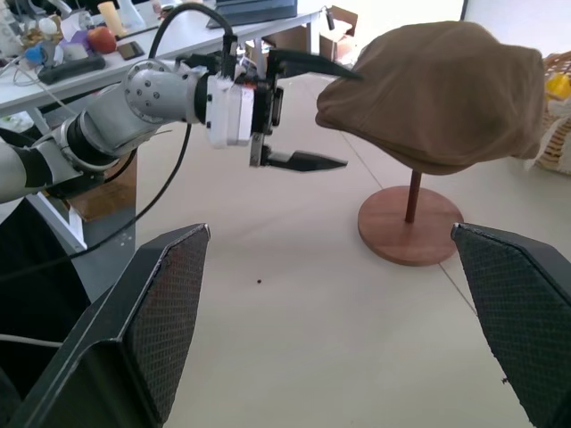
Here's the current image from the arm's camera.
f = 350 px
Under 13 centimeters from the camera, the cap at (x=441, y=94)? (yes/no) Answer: No.
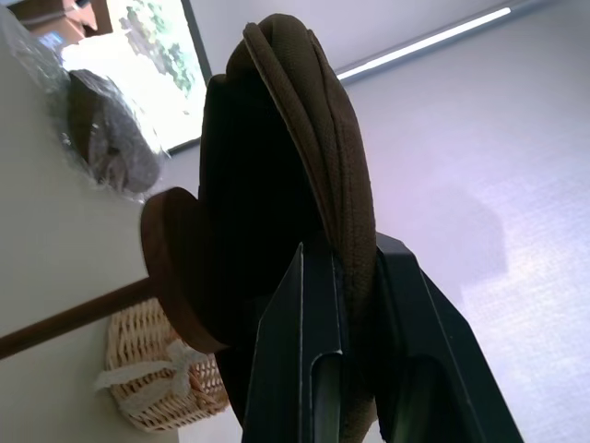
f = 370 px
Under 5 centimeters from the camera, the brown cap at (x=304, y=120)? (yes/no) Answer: No.
